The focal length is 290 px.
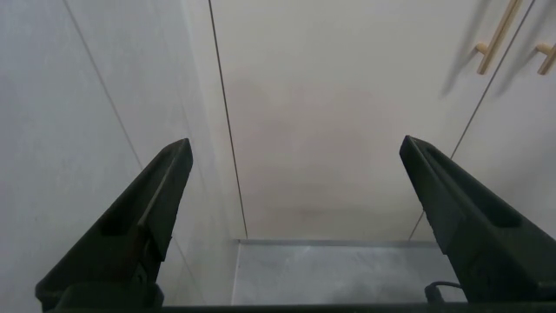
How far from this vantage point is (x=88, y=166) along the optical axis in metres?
0.172

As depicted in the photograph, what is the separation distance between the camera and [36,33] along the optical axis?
5.28 inches

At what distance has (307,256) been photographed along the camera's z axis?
74.1 cm

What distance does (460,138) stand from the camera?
461mm

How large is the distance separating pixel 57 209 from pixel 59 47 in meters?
0.087

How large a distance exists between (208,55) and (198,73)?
3.3 centimetres

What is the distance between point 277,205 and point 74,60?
18.57 inches

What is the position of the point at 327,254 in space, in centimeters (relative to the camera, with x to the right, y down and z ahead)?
(12.9, 24.9, 74.7)

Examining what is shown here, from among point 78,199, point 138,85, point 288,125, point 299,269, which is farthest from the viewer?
point 299,269

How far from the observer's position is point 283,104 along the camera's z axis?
424 millimetres

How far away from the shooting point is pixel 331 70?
1.271 feet

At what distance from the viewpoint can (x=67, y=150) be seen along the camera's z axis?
155 millimetres

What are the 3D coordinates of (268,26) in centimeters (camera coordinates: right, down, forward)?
(-1.2, -16.6, 34.7)

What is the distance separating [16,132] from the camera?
12.5cm

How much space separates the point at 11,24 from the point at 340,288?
2.408 ft

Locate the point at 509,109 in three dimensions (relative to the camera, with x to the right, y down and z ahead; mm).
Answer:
(353, -78, 424)

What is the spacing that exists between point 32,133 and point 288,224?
545 mm

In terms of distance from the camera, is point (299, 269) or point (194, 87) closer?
point (194, 87)

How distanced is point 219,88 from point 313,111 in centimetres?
14.4

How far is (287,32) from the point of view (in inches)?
13.88

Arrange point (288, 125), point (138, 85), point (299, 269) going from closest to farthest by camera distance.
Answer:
point (138, 85)
point (288, 125)
point (299, 269)

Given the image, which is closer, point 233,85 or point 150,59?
point 150,59

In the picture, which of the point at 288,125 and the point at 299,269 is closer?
the point at 288,125
